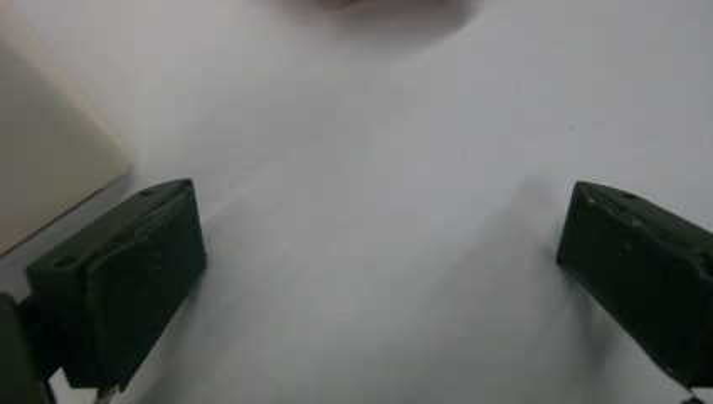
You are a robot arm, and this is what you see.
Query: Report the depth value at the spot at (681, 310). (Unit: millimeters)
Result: 55 mm
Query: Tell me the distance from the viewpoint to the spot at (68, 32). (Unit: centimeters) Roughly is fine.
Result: 12 cm
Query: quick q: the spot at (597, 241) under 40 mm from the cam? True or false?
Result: false
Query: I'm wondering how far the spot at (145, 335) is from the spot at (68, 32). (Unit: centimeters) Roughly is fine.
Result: 12 cm
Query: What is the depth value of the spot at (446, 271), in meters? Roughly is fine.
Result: 0.09 m
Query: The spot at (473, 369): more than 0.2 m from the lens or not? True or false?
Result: false
